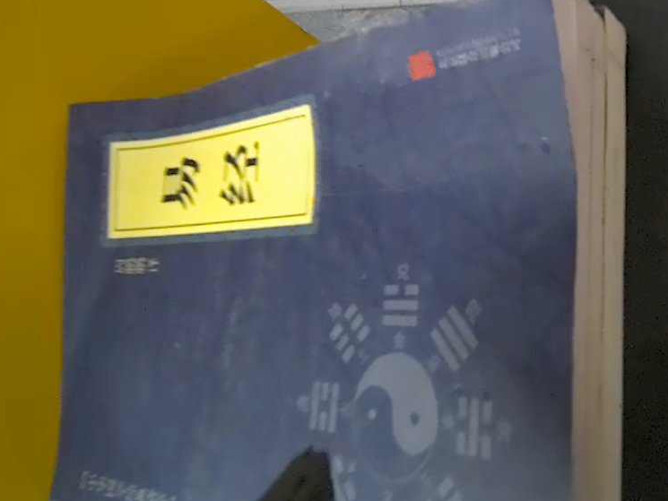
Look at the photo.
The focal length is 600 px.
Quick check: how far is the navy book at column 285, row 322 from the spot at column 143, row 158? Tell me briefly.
roughly 86 millimetres
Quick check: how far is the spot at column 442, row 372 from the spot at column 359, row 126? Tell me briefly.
roughly 60 millimetres
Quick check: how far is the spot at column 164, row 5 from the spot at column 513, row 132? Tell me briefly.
roughly 191 millimetres
